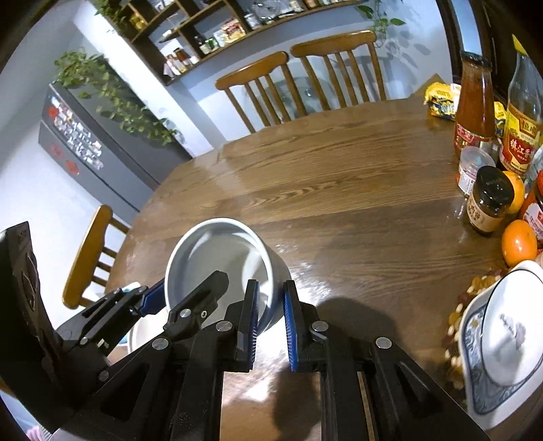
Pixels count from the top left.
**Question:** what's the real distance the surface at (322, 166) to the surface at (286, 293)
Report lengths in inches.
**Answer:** 11.6

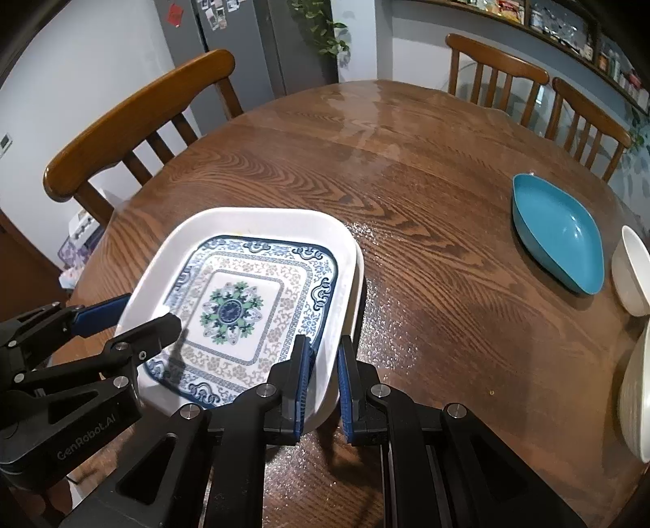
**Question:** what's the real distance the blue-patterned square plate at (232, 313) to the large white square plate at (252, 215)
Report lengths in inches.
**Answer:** 2.7

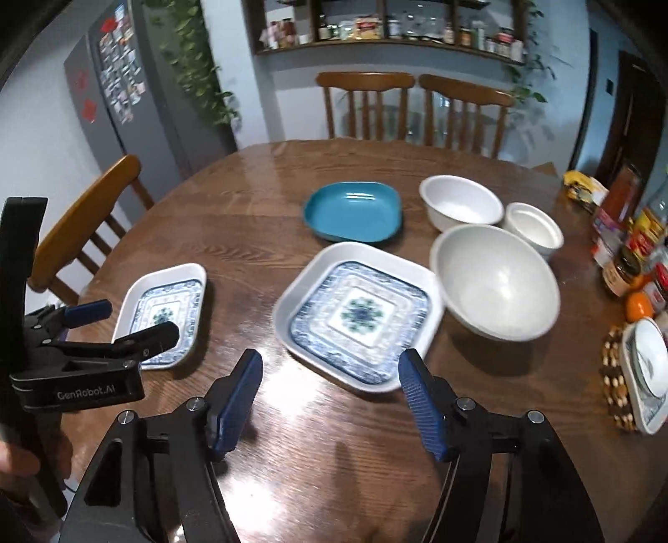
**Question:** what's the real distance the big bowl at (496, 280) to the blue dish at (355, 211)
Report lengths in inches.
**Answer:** 8.4

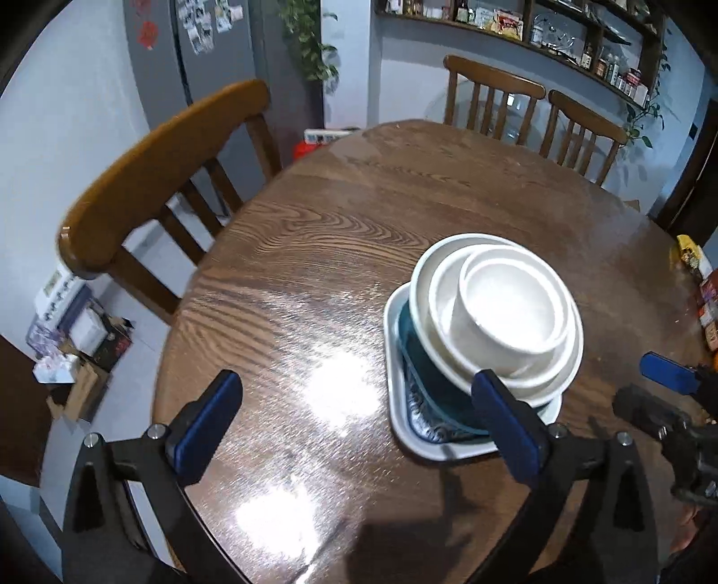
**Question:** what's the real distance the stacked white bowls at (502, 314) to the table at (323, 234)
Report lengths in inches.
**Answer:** 7.8

